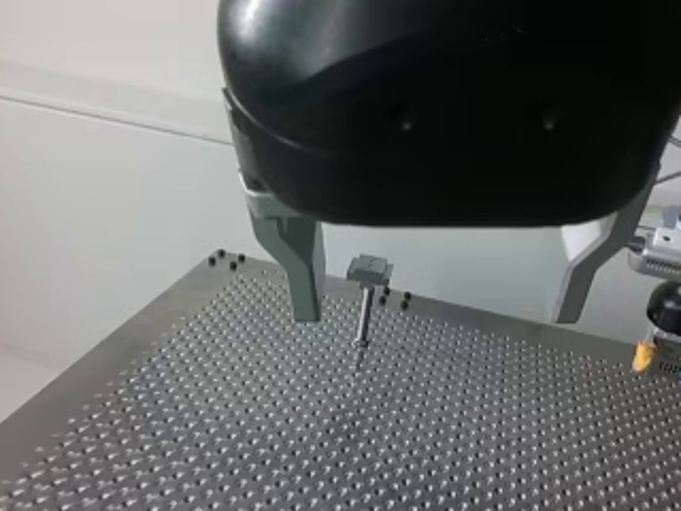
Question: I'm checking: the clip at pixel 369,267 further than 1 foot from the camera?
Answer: yes

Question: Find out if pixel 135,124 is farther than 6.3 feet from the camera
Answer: no

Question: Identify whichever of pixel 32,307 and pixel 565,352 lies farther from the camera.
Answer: pixel 32,307

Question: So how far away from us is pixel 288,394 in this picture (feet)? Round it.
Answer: 2 feet

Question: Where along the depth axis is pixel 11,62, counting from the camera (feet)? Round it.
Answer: 6 feet

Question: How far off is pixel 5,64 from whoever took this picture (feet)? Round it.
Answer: 6 feet

